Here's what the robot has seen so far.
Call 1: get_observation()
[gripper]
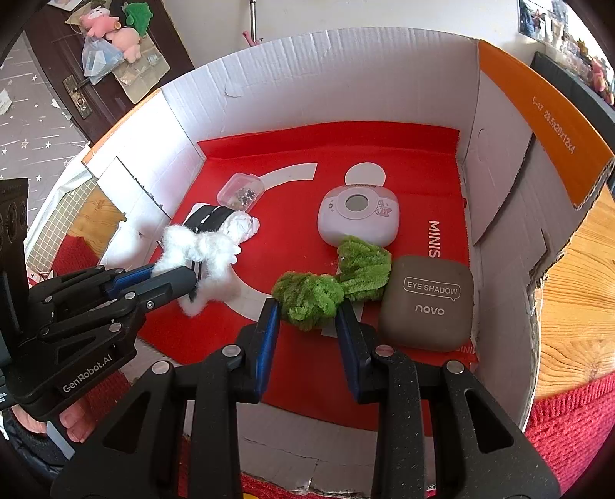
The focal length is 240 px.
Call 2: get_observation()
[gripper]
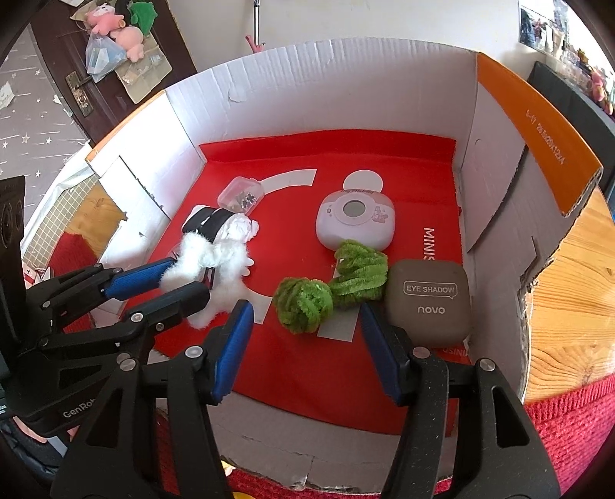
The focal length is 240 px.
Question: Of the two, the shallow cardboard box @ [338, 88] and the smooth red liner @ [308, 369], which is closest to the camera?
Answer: The smooth red liner

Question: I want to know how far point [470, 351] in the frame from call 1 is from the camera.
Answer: 9.3 centimeters

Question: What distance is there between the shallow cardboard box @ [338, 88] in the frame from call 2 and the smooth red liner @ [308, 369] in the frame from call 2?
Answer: 19.1 centimeters

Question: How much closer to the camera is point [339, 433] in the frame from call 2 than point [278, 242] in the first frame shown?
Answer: 7.4 centimeters

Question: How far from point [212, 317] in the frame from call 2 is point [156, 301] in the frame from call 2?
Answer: 4.3 centimeters

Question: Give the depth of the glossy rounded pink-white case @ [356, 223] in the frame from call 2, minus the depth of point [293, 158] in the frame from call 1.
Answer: -6.8 centimeters

